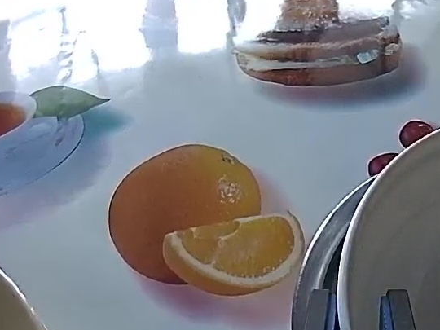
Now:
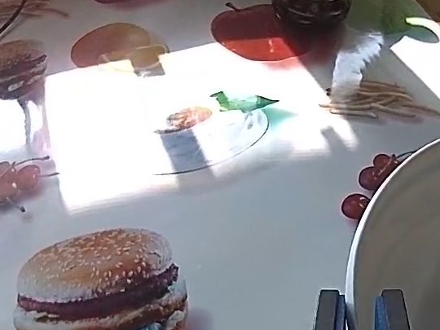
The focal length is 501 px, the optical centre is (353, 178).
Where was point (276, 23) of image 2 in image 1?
out of view
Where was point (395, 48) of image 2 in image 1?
out of view
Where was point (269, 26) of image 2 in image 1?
out of view
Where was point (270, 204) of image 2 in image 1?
out of view
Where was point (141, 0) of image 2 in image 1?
out of view
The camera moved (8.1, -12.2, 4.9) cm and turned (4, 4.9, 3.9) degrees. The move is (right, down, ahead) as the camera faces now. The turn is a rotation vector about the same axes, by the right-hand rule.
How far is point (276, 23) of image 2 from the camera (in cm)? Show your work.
Match in image 1: out of view, so can't triangulate
Estimated depth: about 39.7 cm
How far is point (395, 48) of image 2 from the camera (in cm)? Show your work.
Match in image 1: out of view, so can't triangulate
Estimated depth: about 39.9 cm
